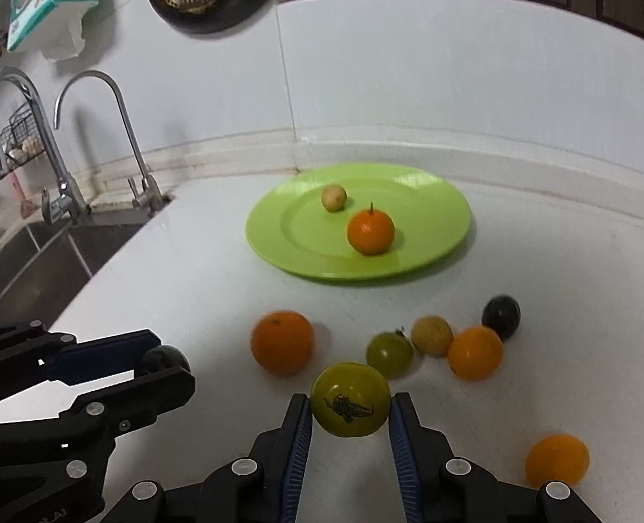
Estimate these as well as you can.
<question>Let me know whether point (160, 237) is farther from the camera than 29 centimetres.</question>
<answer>yes</answer>
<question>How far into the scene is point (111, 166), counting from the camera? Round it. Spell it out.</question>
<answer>sixty centimetres</answer>
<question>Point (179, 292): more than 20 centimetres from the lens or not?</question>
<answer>yes</answer>
